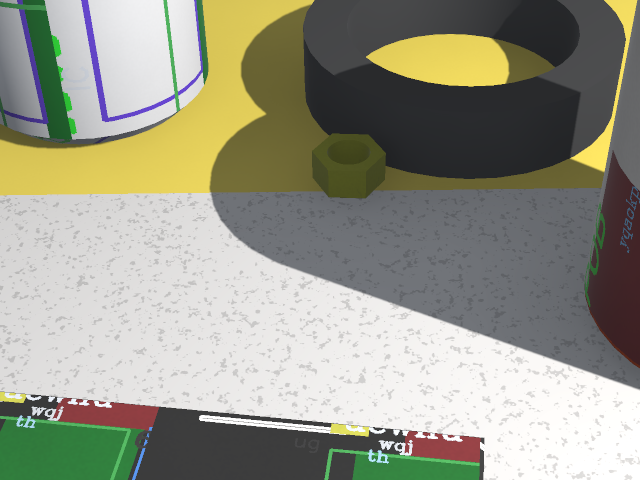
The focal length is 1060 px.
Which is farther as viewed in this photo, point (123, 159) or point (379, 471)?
point (123, 159)

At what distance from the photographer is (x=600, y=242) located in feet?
0.85

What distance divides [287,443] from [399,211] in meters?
0.14

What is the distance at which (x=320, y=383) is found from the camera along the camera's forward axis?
0.854ft

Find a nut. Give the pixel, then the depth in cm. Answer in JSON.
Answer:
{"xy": [348, 176], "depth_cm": 31.2}

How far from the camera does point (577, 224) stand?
0.31 m

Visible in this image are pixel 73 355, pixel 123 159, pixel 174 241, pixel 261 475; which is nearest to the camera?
pixel 261 475

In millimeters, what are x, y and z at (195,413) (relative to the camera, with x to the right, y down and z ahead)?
(-23, 32, 194)

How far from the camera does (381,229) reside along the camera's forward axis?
30.6cm

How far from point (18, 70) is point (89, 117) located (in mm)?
25

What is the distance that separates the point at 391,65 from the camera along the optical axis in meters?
0.38

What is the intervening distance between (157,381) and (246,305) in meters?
0.03

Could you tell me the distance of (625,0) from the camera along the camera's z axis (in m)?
0.41

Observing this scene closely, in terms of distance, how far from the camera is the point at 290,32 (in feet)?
1.30

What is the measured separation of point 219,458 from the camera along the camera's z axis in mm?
186

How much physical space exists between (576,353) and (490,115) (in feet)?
0.26

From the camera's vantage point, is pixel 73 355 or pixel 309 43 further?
pixel 309 43

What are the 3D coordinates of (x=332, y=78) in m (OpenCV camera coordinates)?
(0.004, -0.050, 0.328)
